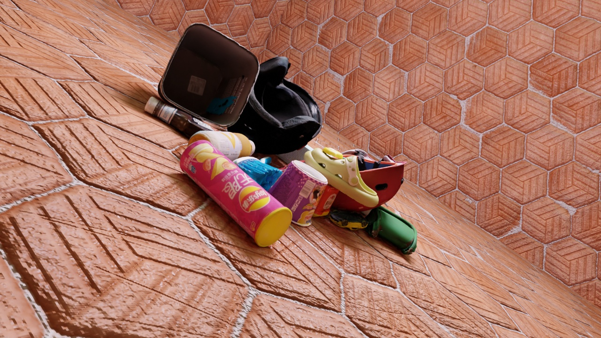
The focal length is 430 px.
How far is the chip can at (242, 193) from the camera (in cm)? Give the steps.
Edges: (188, 144), (281, 236)
Real size across the view ≈ 21.1 cm
Size in the image = √((281 - 188)² + (236 - 144)²) = 131 px
Depth = focal length · real size / size in the image = 430 · 21.1 / 131 = 69.3 cm
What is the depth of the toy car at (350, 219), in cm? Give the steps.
Edges: (329, 216), (368, 223)
Real size across the view ≈ 9.2 cm
Size in the image = √((368 - 329)² + (223 - 216)²) = 40 px
Depth = focal length · real size / size in the image = 430 · 9.2 / 40 = 98.9 cm
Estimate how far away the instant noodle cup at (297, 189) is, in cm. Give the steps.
Edges: (323, 175), (292, 222)
Real size across the view ≈ 11.3 cm
Size in the image = √((323 - 292)² + (222 - 175)²) = 56 px
Depth = focal length · real size / size in the image = 430 · 11.3 / 56 = 86.8 cm
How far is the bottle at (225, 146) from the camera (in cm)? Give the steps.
Edges: (195, 133), (253, 153)
Real size across the view ≈ 12.7 cm
Size in the image = √((253 - 195)² + (153 - 133)²) = 61 px
Depth = focal length · real size / size in the image = 430 · 12.7 / 61 = 89.5 cm
